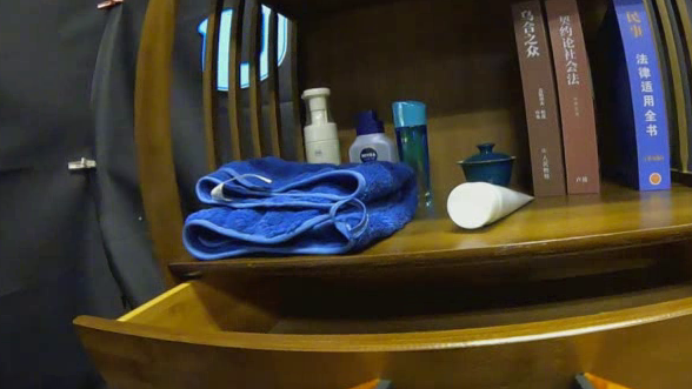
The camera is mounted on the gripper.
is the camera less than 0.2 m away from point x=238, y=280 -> No.
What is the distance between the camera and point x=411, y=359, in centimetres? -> 13.7
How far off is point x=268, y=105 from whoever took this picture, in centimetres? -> 53.3
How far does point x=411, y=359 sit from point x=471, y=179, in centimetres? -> 36.3
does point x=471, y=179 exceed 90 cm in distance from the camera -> No.
